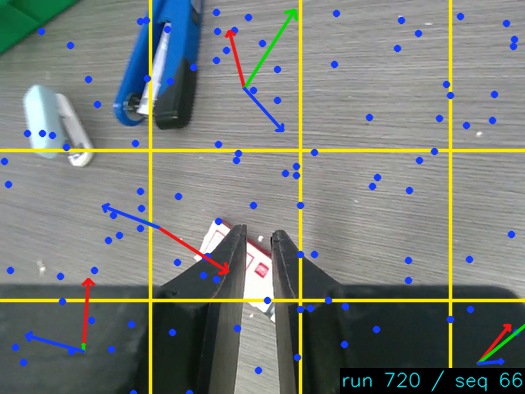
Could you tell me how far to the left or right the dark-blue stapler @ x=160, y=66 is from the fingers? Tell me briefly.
Approximately 9.6 cm left.
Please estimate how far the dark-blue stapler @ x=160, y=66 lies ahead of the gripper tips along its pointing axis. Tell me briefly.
I'd say 20.5 cm.
